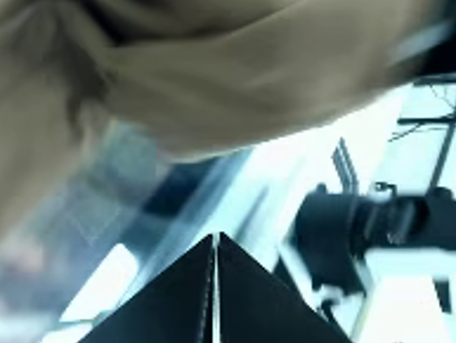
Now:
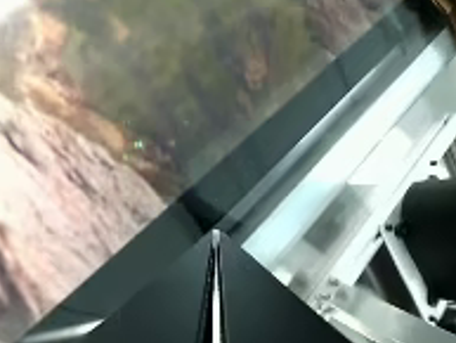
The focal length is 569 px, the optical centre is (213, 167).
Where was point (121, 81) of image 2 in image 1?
[34, 189]
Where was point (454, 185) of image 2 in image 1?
[342, 200]
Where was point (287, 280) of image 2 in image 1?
hidden
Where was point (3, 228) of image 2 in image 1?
out of view
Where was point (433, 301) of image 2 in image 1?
[319, 292]
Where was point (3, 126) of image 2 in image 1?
out of view
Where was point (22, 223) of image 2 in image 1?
out of view
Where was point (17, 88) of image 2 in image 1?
out of view
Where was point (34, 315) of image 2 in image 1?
out of view
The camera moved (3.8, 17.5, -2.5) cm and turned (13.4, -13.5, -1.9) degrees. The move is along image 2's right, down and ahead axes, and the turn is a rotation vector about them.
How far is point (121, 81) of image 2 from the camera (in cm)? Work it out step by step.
Same point in image 1: (34, 189)
Lens distortion: small
With the camera's turn undone = (34, 189) rotated by (-13.4, 13.5, 1.9) degrees = (168, 319)
Disparity in y = 319 − 81 = 238 px
Pixels from centre = 319 − 167 = 152 px
Depth = (focal length × move down − pixels from centre × move ahead) ÷ disparity = (569 × 17.5 − 152 × (-2.5)) ÷ 238 = (9957.5 − (-380)) ÷ 238 = 10337.5 ÷ 238 = 43.4 cm
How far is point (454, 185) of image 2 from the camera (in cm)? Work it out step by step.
Same point in image 1: (342, 200)
Lens distortion: small
With the camera's turn undone = (342, 200) rotated by (-13.4, 13.5, 1.9) degrees = (501, 355)
Disparity in y = 355 − 185 = 170 px
Pixels from centre = 355 − 167 = 188 px
Depth = (focal length × move down − pixels from centre × move ahead) ÷ disparity = (569 × 17.5 − 188 × (-2.5)) ÷ 170 = (9957.5 − (-470)) ÷ 170 = 10427.5 ÷ 170 = 61.3 cm
